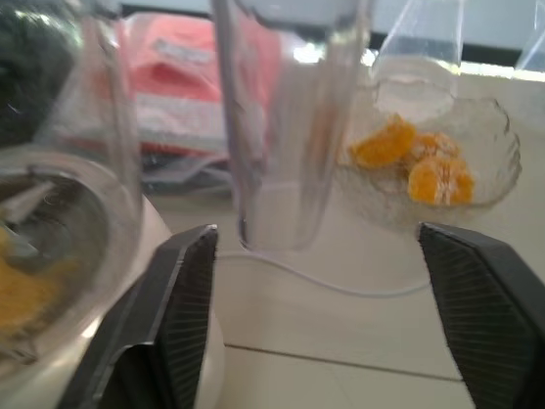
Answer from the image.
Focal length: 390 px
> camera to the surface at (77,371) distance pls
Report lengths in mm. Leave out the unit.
56
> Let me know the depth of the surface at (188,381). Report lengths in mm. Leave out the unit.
69
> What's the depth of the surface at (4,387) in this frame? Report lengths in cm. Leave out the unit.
11.1
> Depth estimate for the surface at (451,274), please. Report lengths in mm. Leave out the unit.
86
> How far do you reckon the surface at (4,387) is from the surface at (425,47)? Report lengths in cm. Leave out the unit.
43.6
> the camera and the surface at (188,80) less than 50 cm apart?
Yes.
